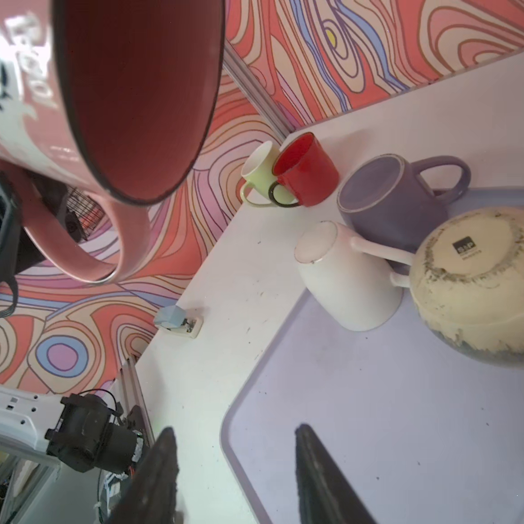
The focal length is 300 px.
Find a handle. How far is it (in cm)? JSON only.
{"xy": [441, 160], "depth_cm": 29.7}
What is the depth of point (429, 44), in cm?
47.9
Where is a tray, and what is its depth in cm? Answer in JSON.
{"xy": [447, 434], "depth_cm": 22.8}
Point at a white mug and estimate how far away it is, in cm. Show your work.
Location: (354, 284)
Edge pixels: (294, 256), (400, 300)
Size in the image = sqrt((400 - 294)**2 + (300 - 256)**2) = 115 px
Actual size ~ 11.4 cm
Distance = focal length * actual size / size in the image = 300 * 11.4 / 115 = 29.7 cm
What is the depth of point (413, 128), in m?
0.455
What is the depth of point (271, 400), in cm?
37.1
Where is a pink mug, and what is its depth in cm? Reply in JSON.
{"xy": [60, 68], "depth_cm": 6.6}
